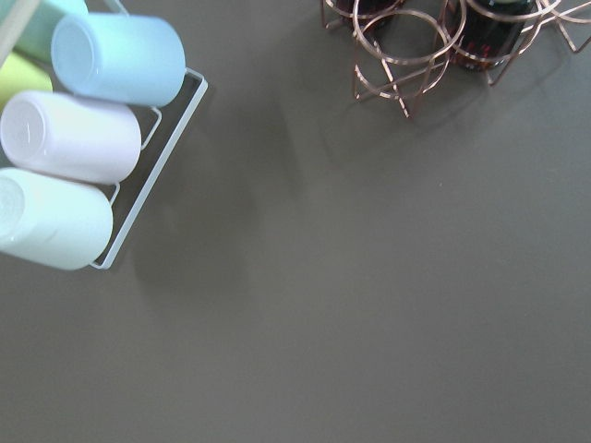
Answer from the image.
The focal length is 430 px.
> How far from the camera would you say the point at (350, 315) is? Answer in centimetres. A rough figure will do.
It's 42 centimetres away.
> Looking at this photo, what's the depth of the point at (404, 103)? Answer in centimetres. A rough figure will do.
Its depth is about 45 centimetres.
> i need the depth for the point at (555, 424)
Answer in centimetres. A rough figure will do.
About 38 centimetres from the camera.
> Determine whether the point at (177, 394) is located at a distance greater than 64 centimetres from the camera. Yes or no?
No
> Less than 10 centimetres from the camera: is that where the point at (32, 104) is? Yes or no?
No
